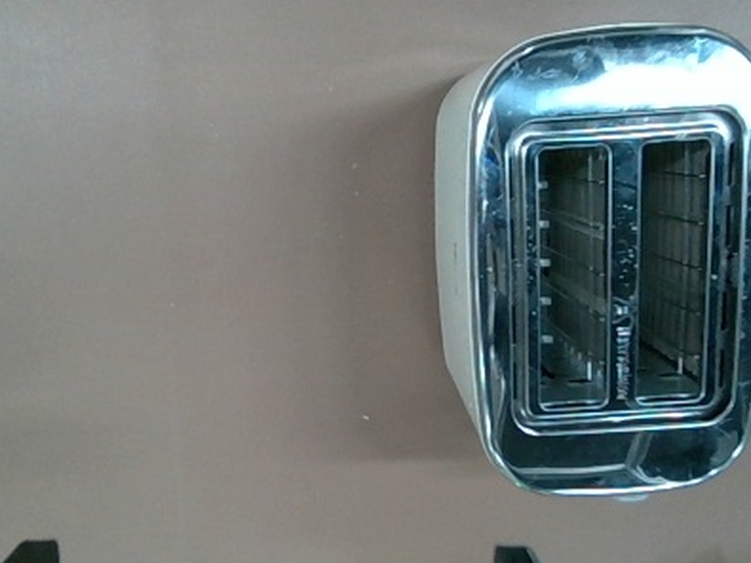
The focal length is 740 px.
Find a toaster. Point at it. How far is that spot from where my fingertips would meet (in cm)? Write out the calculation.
Where the fingertips would meet: at (283, 562), depth ≈ 16.4 cm
Toaster: at (613, 252), depth ≈ 37.7 cm
Forward = object depth - fingertip depth = 37.7 - 16.4 = 21.3 cm
Right of the fingertips ≈ 15.5 cm
Down from the fingertips ≈ -8.1 cm
Straight-line distance = √(forward² + right² + down²) = √(21.3² + 15.5² + (-8.1)²) = 27.6 cm
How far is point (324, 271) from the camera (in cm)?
56.0
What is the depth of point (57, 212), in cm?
55.2
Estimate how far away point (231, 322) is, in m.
0.567
